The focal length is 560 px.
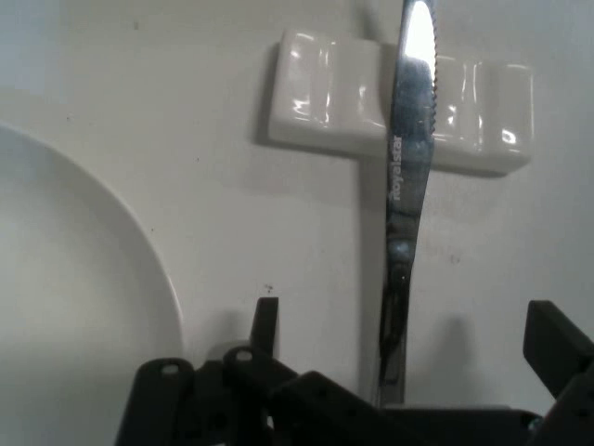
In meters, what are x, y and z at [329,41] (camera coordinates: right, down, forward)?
(0.012, -0.072, 0.224)

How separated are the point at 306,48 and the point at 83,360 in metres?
0.145

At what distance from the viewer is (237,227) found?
22.5 cm

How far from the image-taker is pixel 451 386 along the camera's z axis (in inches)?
8.86

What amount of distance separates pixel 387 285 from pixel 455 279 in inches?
1.19

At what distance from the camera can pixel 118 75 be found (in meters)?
0.227

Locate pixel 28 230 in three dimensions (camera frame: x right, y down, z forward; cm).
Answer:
(-9.9, 0.3, 20.9)

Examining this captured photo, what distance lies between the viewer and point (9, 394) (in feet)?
0.664

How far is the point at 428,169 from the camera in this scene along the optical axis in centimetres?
22.2

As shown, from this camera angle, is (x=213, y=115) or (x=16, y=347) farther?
(x=213, y=115)

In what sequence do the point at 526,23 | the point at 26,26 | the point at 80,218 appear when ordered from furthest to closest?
the point at 526,23 > the point at 26,26 > the point at 80,218

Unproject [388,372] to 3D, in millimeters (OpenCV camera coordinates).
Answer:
(35, 57, 216)

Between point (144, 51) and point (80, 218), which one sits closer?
point (80, 218)

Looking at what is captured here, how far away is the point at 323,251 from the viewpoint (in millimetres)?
227

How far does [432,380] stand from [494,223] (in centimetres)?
7.0

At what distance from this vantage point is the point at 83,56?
0.227 meters

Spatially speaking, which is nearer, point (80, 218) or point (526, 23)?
point (80, 218)

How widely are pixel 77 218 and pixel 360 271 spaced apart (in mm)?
110

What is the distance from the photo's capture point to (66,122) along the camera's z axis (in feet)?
0.730

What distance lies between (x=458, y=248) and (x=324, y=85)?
0.087 m

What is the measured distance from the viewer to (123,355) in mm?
206

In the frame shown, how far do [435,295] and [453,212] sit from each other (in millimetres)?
36

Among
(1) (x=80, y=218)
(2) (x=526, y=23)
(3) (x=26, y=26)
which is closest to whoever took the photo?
(1) (x=80, y=218)
